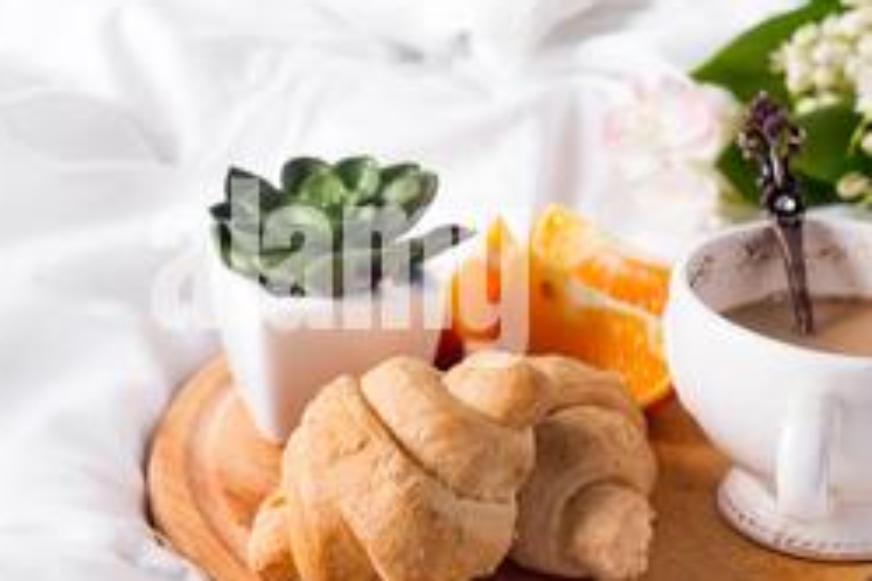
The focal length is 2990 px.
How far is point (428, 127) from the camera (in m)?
1.188
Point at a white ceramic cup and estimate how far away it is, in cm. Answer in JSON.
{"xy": [831, 400], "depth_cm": 89.8}
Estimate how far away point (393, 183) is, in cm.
97.3
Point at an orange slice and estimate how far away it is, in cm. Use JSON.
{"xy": [597, 302], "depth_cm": 102.7}
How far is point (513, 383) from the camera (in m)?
0.902
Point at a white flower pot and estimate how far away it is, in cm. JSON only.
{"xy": [316, 337], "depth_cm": 97.1}
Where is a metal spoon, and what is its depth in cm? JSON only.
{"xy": [782, 194], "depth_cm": 95.6}
